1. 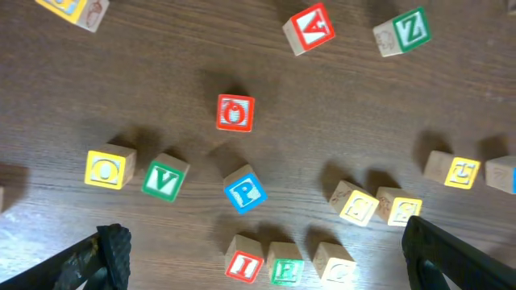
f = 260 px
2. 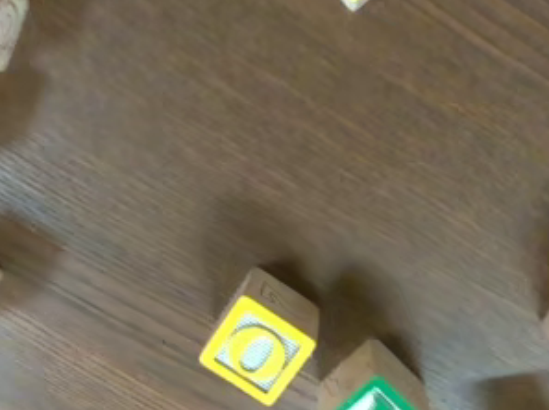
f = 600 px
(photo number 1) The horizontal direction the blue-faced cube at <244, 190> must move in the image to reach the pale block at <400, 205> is right.
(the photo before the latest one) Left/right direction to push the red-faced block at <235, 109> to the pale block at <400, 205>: right.
